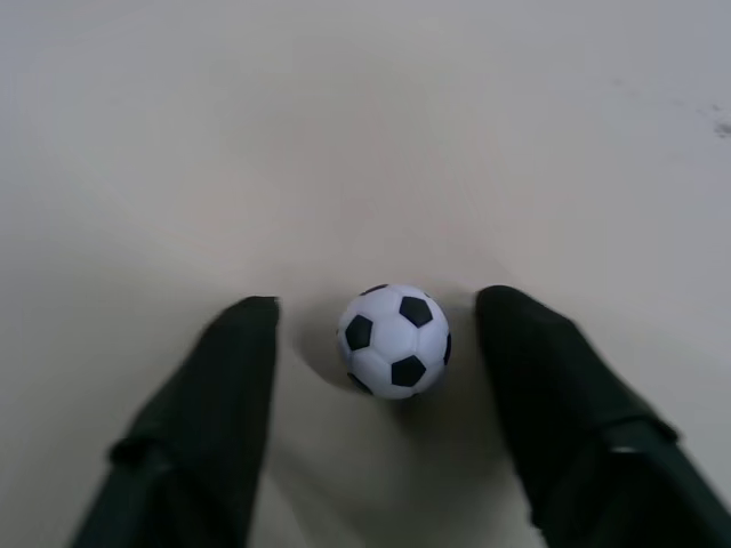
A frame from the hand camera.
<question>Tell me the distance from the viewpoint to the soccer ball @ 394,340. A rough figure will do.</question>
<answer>8 centimeters.</answer>
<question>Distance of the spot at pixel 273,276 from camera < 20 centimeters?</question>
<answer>Yes.</answer>
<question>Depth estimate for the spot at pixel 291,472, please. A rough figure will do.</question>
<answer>9 centimeters.</answer>
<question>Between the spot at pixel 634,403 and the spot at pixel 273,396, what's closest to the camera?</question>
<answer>The spot at pixel 634,403.</answer>
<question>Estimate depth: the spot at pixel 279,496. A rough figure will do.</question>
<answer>8 centimeters.</answer>
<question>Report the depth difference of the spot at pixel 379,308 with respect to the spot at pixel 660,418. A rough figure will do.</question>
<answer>2 centimeters.</answer>
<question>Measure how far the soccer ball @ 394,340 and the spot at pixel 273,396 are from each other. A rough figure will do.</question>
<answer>3 centimeters.</answer>
